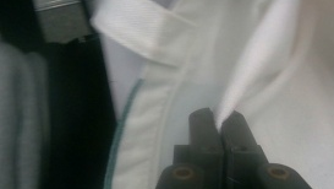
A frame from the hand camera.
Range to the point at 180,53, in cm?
17.2 cm.
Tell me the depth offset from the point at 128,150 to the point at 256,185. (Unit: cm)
-7.7 cm.
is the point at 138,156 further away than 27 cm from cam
No.
